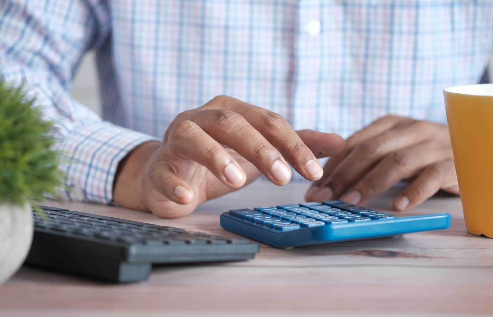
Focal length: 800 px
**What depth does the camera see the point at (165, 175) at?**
0.731 m

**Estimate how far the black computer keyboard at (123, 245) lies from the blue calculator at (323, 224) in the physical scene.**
0.180 m

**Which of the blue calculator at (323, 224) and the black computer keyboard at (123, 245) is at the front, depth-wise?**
the black computer keyboard

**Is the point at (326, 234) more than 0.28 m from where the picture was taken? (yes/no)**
yes

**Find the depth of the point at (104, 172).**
0.893 m

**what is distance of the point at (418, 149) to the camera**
0.882 m

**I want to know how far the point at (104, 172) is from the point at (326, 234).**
0.363 m

